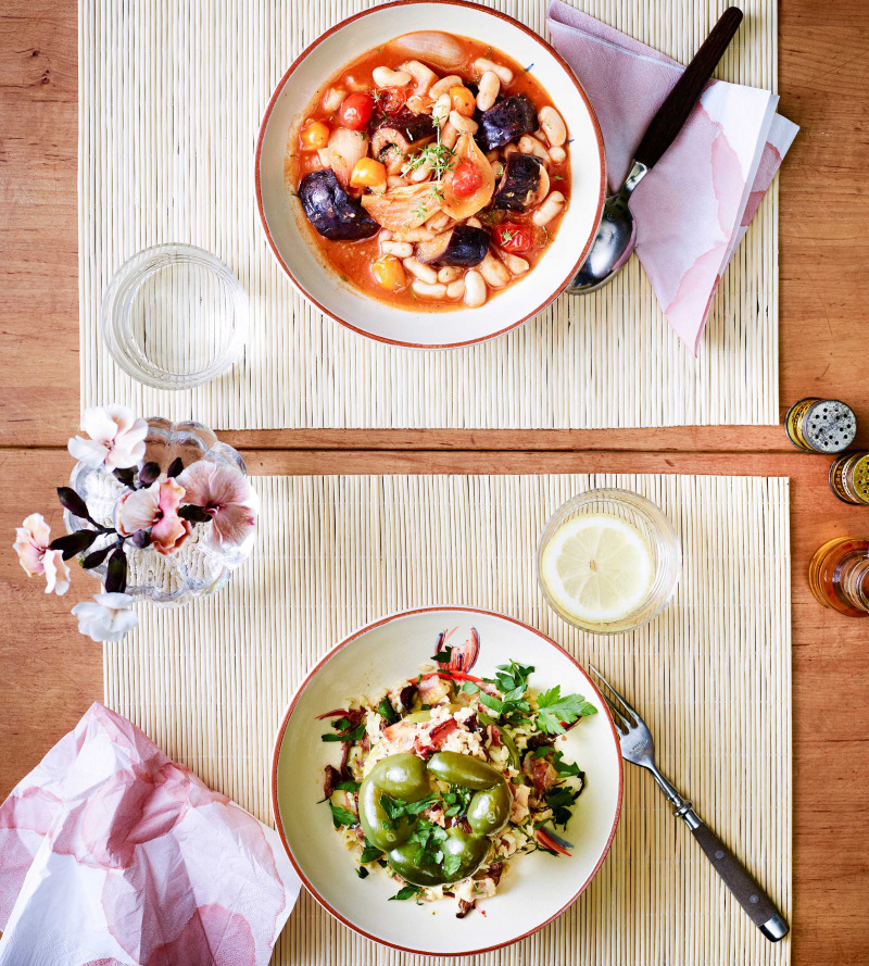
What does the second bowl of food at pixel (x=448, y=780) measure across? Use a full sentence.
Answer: The span of the second bowl of food at pixel (x=448, y=780) from edge to edge is 210 mm.
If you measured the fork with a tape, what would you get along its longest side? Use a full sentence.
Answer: The longest side of the fork is approximately 208 mm.
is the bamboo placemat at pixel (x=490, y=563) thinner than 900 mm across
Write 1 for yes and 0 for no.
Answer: 1
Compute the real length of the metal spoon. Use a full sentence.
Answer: Lengthwise, the metal spoon comes in at around 201 mm.
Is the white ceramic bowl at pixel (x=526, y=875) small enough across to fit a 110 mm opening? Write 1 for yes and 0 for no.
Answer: 0
